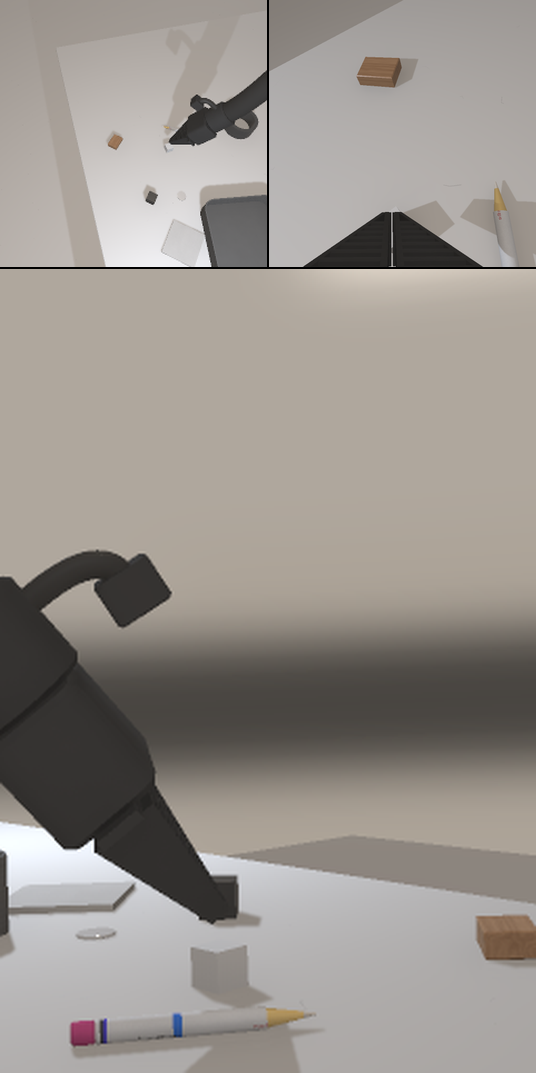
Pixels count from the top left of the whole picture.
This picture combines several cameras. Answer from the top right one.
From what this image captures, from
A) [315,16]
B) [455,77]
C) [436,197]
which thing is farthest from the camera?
[315,16]

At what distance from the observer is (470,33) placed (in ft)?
0.94

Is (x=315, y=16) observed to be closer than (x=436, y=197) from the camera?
No

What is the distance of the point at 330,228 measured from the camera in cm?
19.5

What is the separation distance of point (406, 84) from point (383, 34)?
9.9cm

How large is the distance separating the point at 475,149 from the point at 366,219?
0.11 m

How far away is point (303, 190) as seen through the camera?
217mm

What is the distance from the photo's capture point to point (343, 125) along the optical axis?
0.815 feet

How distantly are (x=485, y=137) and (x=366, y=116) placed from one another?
4.64 inches

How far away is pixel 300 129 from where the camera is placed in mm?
256

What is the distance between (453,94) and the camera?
24.4 cm

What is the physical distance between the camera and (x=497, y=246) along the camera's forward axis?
169 mm

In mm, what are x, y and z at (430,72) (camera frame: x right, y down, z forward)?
(31, -68, 266)

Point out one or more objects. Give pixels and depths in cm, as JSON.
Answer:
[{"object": "pen", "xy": [504, 232], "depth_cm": 16.3}, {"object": "block", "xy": [379, 72], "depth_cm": 25.8}]

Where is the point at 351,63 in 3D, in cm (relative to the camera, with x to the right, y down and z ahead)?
(-6.4, -8.7, 29.8)

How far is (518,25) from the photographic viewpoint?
279mm

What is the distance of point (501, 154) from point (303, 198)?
6.93 inches
